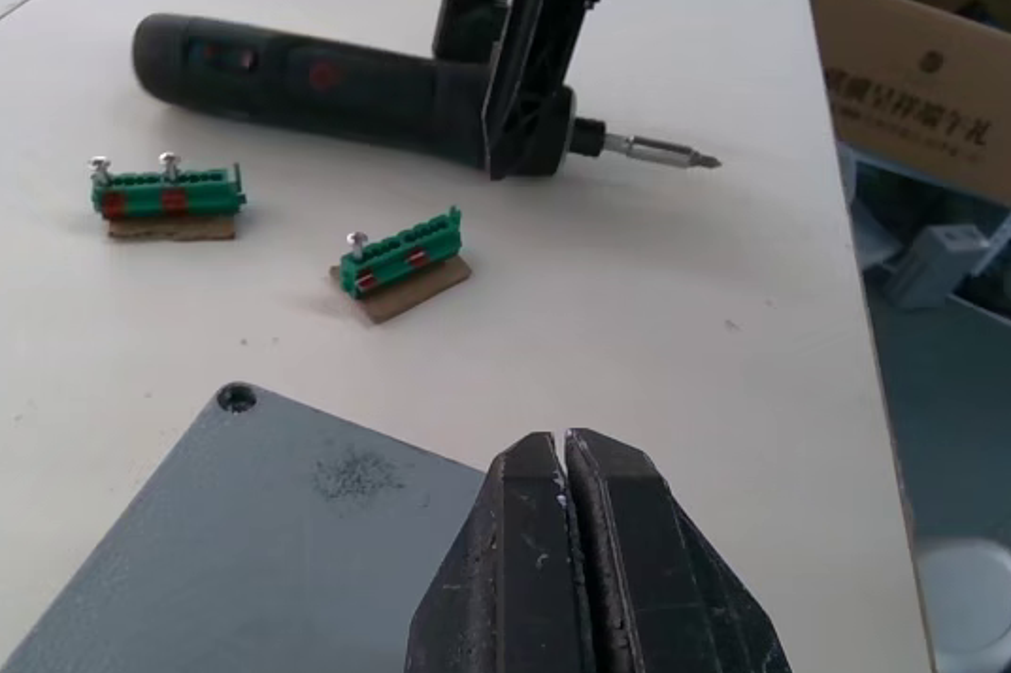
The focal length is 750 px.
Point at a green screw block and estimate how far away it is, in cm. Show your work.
Location: (425, 246)
Edges: (342, 281), (459, 228)
Span in the image = √((459 − 342)² + (281 − 228)²) = 128 px
Real span ≈ 4.5 cm
Distance = focal length × real span ÷ span in the image = 750 × 4.5 ÷ 128 = 26.4 cm
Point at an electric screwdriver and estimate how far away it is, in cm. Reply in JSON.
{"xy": [295, 82], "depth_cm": 27.2}
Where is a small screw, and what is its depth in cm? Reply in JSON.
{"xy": [99, 163], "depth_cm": 23.7}
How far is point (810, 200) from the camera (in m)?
0.34
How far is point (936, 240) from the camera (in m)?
1.42
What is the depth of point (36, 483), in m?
0.19
